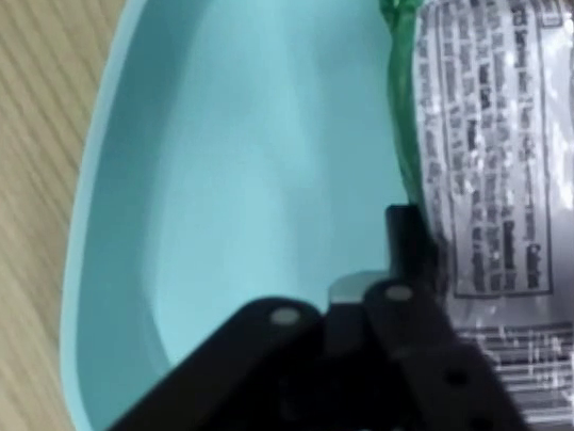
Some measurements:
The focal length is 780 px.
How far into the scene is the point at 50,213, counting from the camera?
about 20.4 cm

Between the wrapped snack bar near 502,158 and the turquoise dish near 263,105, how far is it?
about 8.0 cm

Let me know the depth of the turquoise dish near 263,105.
about 20.0 cm

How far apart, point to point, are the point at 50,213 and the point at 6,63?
about 3.8 cm

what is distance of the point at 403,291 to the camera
about 12.7 cm

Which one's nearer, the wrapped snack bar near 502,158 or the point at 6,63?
the wrapped snack bar near 502,158

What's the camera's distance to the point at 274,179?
about 20.7 cm

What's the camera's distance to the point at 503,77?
about 13.4 cm

